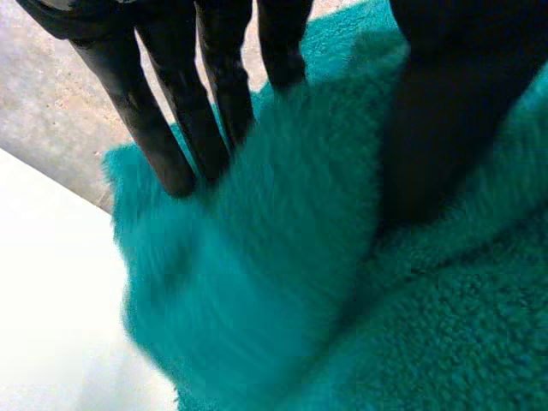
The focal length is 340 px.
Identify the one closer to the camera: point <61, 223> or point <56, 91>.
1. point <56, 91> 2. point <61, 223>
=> 2. point <61, 223>
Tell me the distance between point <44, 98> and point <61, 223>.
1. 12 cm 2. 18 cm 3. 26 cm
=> 2. 18 cm
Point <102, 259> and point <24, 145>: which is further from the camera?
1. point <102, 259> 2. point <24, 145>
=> 2. point <24, 145>
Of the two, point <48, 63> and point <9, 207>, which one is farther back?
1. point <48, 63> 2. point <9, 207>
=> 1. point <48, 63>
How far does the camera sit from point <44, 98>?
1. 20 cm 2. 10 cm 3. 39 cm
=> 3. 39 cm
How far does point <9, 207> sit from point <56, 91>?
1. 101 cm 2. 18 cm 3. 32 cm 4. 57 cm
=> 2. 18 cm
